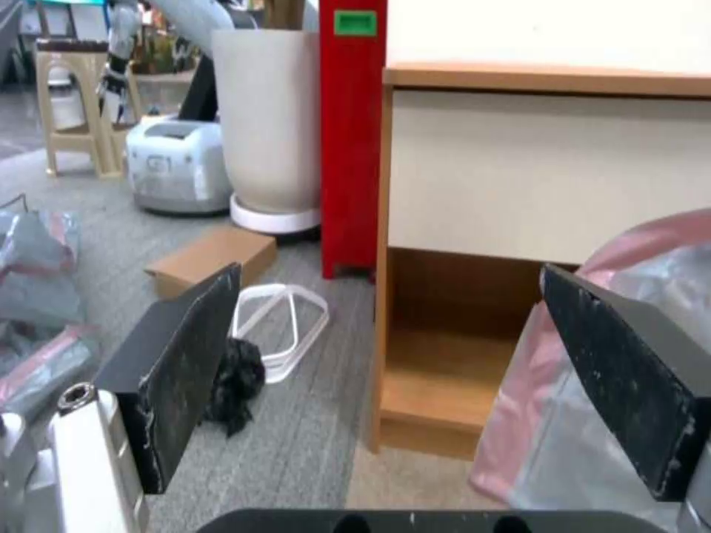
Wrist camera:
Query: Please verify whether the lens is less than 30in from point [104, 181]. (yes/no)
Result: No
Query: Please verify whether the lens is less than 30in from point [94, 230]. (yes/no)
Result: No
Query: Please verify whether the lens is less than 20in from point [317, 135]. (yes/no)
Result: No
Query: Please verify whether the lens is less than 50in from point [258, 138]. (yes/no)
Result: Yes
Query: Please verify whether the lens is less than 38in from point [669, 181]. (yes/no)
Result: Yes
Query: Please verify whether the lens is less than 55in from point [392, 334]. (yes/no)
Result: Yes
